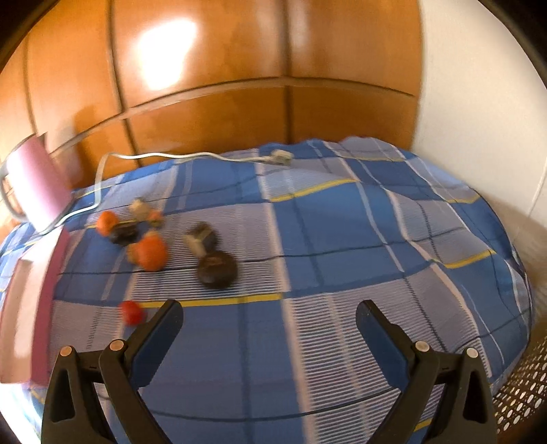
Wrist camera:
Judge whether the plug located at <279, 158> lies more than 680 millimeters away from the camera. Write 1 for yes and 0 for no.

0

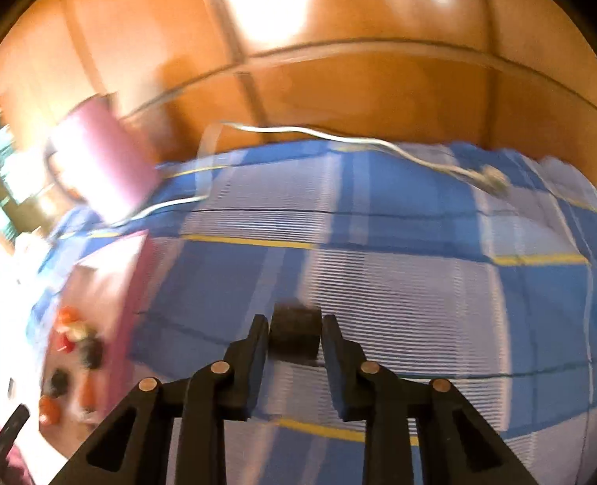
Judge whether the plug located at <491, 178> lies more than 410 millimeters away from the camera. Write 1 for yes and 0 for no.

0

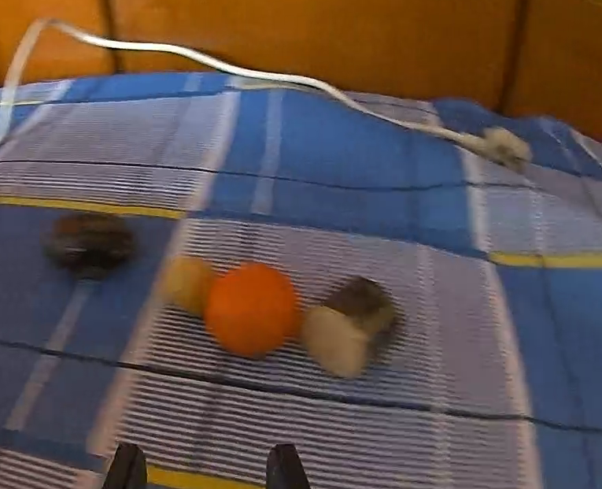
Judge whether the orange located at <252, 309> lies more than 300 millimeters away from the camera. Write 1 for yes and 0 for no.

0

